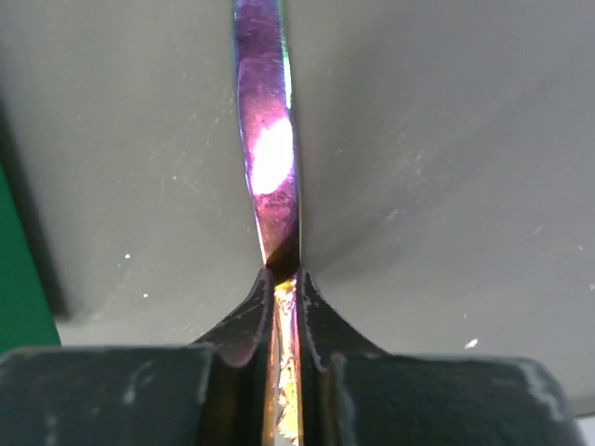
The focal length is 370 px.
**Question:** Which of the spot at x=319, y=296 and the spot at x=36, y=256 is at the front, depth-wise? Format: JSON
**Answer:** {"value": "spot at x=319, y=296"}

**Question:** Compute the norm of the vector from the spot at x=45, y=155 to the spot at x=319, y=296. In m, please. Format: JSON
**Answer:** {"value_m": 0.116}

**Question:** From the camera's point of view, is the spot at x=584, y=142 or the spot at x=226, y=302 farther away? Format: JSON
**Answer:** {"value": "spot at x=226, y=302"}

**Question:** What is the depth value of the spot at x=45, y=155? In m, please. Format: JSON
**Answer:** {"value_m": 0.136}

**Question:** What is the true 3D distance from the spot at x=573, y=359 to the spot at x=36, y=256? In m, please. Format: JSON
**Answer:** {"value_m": 0.243}

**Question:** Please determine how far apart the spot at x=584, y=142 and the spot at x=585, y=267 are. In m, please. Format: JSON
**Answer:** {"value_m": 0.051}

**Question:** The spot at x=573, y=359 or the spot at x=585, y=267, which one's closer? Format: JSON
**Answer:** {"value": "spot at x=585, y=267"}

